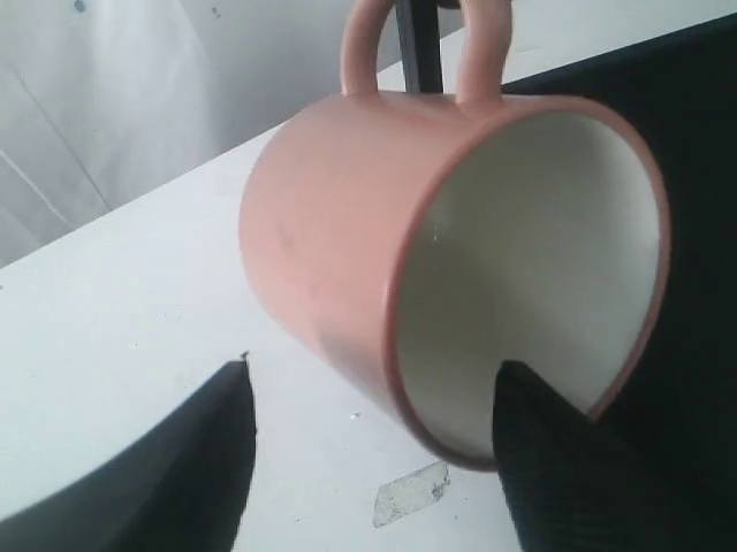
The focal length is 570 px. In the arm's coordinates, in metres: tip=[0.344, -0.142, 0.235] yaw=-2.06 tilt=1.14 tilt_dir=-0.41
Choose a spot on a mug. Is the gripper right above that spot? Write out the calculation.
Mug: pixel (335, 243)
Going straight down, the gripper lands at: (374, 401)
Error right in the picture ≈ -0.005 m
Error up in the picture ≈ 0.021 m
Picture right, in the arm's axes = (cos(yaw), sin(yaw)) = (cos(-2.06), sin(-2.06)) = (-0.470, -0.883)
Picture up, in the arm's axes = (-sin(yaw), cos(yaw)) = (0.883, -0.470)
Move = error right * picture right + error up * picture up = -0.005 * (-0.470, -0.883) + 0.021 * (0.883, -0.470) = (0.021, -0.005) m
Goal = tip + move = (0.344, -0.142) + (0.021, -0.005) = (0.365, -0.147) m
Distance to move = sqrt(0.021^2 + (-0.005)^2) = 0.022 m
Lined up (within 0.02 m)? 0.022 >= 0.02, so no
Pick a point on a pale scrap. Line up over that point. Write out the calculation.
Pale scrap: pixel (410, 493)
Going straight down, the gripper lands at: (374, 401)
Error right in the picture ≈ -0.011 m (measured in the arm's xy plane; from this camera angle, the point appears right of the landing spot)
Error up in the picture ≈ 0.069 m (measured in the arm's xy plane; from this camera angle, the point appears below the landing spot)
Picture right, in the arm's axes = (cos(yaw), sin(yaw)) = (cos(-2.06), sin(-2.06)) = (-0.470, -0.883)
Picture up, in the arm's axes = (-sin(yaw), cos(yaw)) = (0.883, -0.470)
Move = error right * picture right + error up * picture up = -0.011 * (-0.470, -0.883) + 0.069 * (0.883, -0.470) = (0.066, -0.023) m
Goal = tip + move = (0.344, -0.142) + (0.066, -0.023) = (0.410, -0.165) m
Distance to move = sqrt(0.066^2 + (-0.023)^2) = 0.070 m
Already lined up (within 0.02 m)? 0.070 >= 0.02, so no
